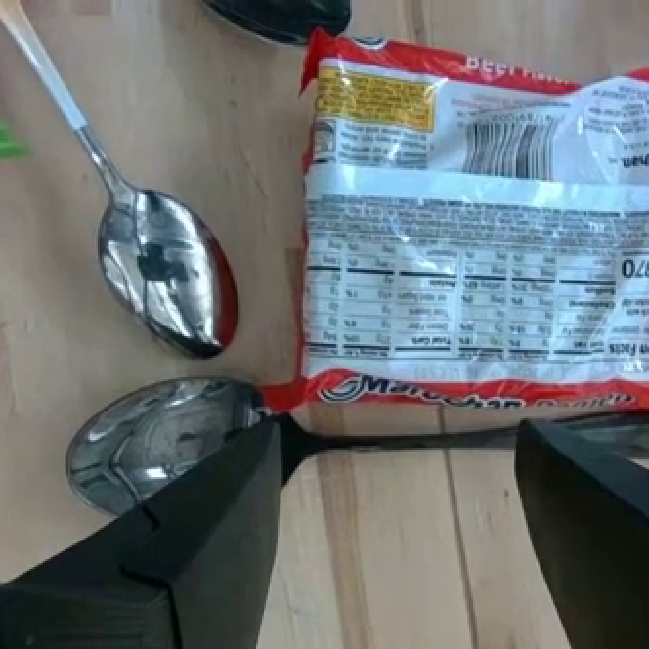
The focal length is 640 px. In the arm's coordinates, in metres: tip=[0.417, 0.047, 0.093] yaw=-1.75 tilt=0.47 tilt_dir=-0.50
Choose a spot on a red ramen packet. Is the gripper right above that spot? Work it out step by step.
Red ramen packet: at (493, 237)
Spot straight below the gripper: (336, 430)
Offset right in the image ≈ 0.042 m
Offset up in the image ≈ 0.058 m
Image right, in the arm's axes = (cos(yaw), sin(yaw)) = (cos(-1.75), sin(-1.75)) = (-0.178, -0.984)
Image up, in the arm's axes = (-sin(yaw), cos(yaw)) = (0.984, -0.178)
Move = offset right × image right + offset up × image up = 0.042 × (-0.178, -0.984) + 0.058 × (0.984, -0.178) = (0.050, -0.052) m
New position = tip + move = (0.417, 0.047) + (0.050, -0.052) = (0.467, -0.005) m
Length of the move = √(0.050² + (-0.052)²) = 0.072 m
Lined up (within 0.02 m)? 0.072 ≥ 0.02, so no
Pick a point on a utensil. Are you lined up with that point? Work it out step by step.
Utensil: at (163, 257)
Spot straight below the gripper: (336, 430)
Offset right in the image ≈ -0.055 m
Offset up in the image ≈ 0.052 m
Image right, in the arm's axes = (cos(yaw), sin(yaw)) = (cos(-1.75), sin(-1.75)) = (-0.178, -0.984)
Image up, in the arm's axes = (-sin(yaw), cos(yaw)) = (0.984, -0.178)
Move = offset right × image right + offset up × image up = -0.055 × (-0.178, -0.984) + 0.052 × (0.984, -0.178) = (0.061, 0.045) m
New position = tip + move = (0.417, 0.047) + (0.061, 0.045) = (0.478, 0.092) m
Length of the move = √(0.061² + 0.045²) = 0.076 m
Lined up (within 0.02 m)? 0.076 ≥ 0.02, so no
